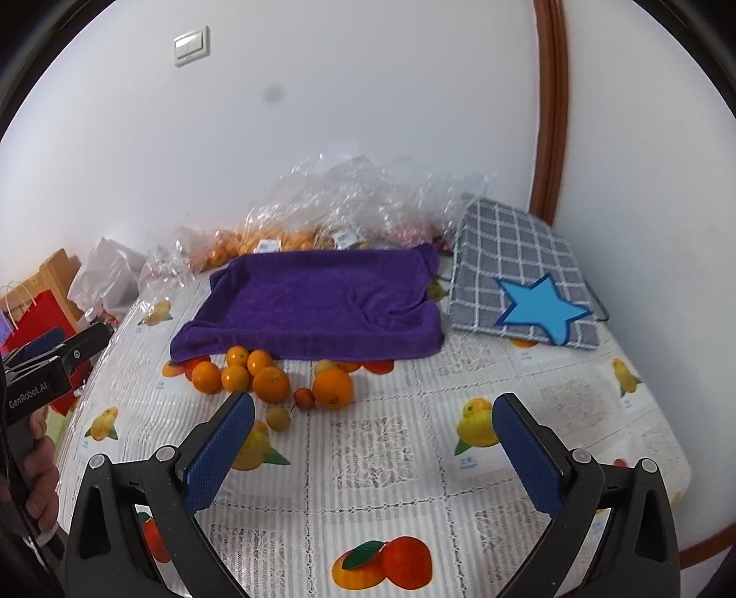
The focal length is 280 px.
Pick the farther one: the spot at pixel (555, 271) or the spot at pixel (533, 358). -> The spot at pixel (555, 271).
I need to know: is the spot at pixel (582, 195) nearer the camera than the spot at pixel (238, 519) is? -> No.
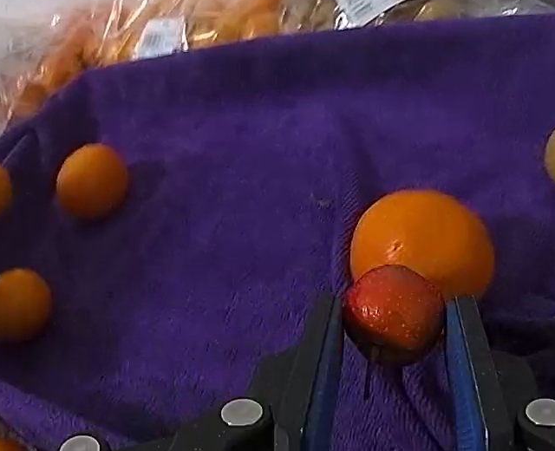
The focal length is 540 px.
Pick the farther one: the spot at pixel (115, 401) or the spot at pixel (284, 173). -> The spot at pixel (284, 173).
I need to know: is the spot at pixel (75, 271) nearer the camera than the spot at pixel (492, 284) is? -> No.
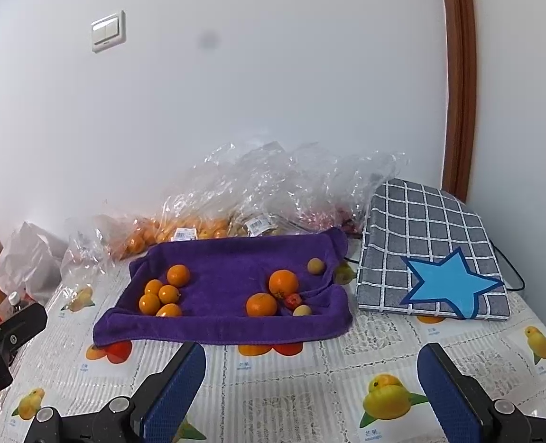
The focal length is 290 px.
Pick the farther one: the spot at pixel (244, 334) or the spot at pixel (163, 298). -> The spot at pixel (163, 298).
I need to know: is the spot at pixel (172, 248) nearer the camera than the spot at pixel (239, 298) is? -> No.
